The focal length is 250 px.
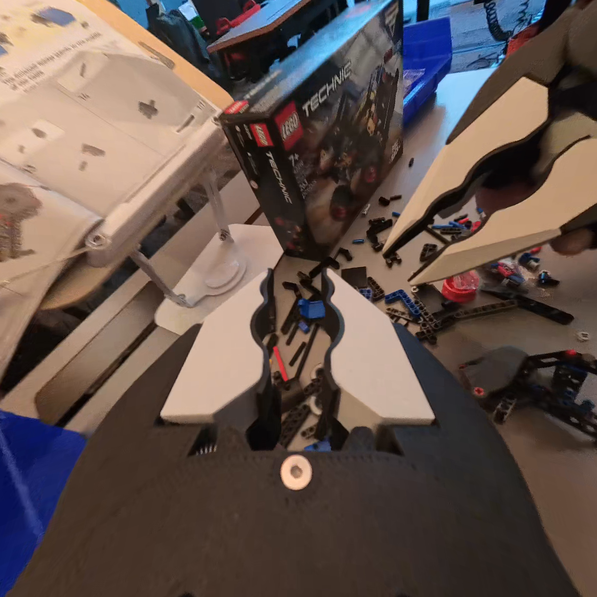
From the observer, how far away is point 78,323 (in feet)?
5.850

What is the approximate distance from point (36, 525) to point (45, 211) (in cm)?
22.4

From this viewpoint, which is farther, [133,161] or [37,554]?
[133,161]

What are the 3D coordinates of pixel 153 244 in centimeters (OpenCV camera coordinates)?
(-107.5, -39.8, 186.1)

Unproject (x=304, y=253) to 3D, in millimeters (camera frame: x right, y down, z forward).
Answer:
(8, -64, 361)

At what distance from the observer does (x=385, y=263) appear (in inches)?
12.60

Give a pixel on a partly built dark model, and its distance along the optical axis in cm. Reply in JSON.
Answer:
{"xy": [533, 387], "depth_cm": 18.1}

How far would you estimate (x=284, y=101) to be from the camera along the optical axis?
218 millimetres

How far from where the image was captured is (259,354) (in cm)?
8.0

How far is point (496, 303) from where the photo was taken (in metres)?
0.244

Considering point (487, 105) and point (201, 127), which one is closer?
point (487, 105)

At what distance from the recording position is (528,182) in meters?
0.151

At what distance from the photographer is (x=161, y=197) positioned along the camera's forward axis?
0.248 metres

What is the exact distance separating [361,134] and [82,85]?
0.302m

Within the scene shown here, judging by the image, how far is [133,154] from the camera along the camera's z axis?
9.74 inches

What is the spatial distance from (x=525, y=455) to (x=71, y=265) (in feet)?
1.277

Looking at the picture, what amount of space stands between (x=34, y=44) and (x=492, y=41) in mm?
3076

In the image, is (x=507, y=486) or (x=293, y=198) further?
(x=293, y=198)
